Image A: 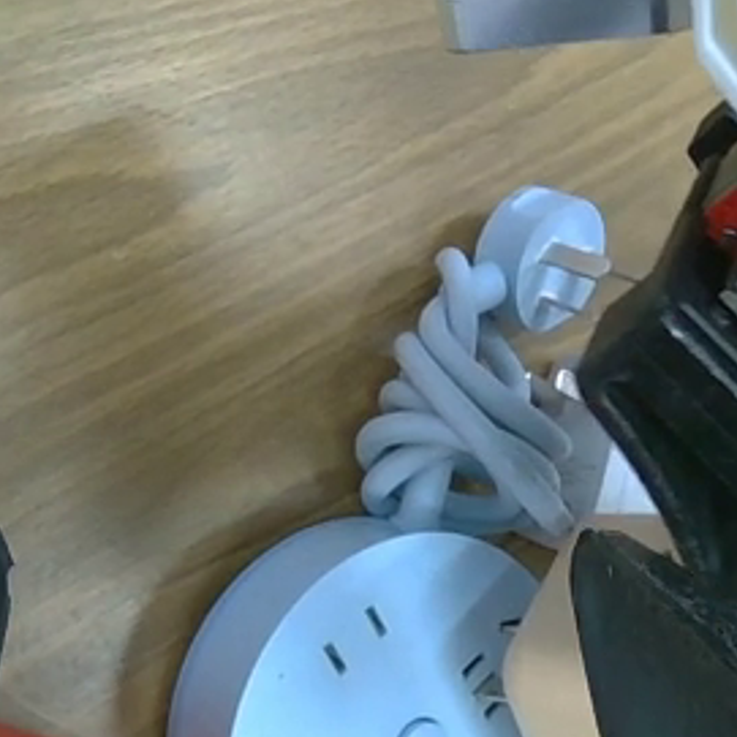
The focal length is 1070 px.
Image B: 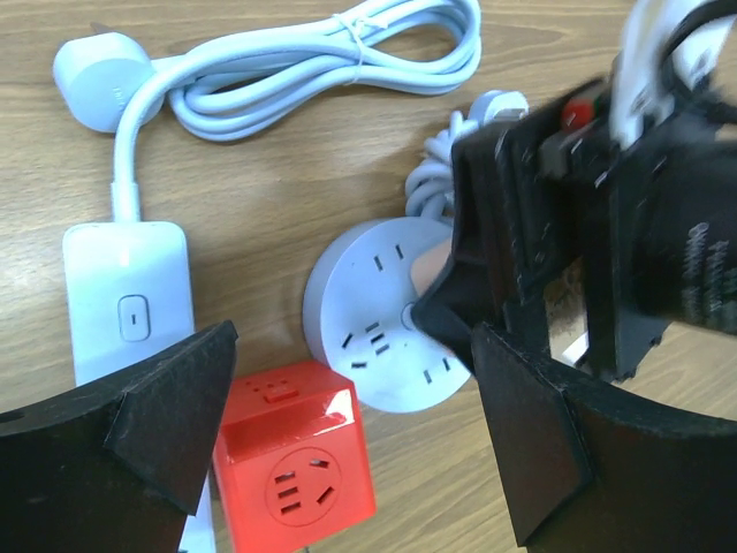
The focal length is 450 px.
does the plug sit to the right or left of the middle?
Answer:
left
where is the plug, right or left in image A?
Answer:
right
